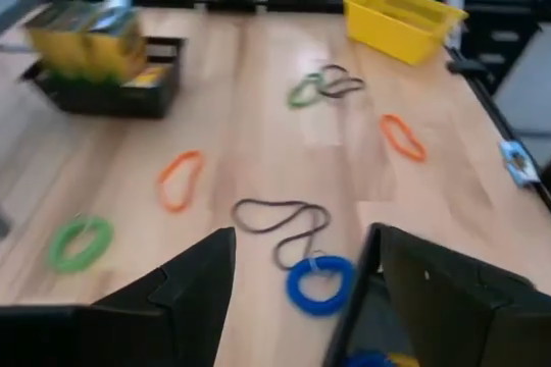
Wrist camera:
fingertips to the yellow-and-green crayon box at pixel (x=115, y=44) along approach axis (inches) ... 10.1
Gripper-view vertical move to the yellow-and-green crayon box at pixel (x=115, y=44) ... up
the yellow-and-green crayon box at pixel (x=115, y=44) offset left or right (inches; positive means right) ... -6.9
